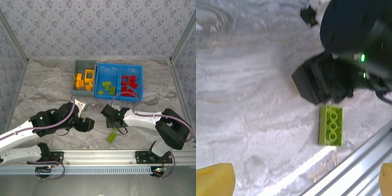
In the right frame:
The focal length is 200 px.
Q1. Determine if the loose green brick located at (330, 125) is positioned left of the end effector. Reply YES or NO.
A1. NO.

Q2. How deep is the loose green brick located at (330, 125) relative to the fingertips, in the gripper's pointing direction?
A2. Around 0.203 metres forward.

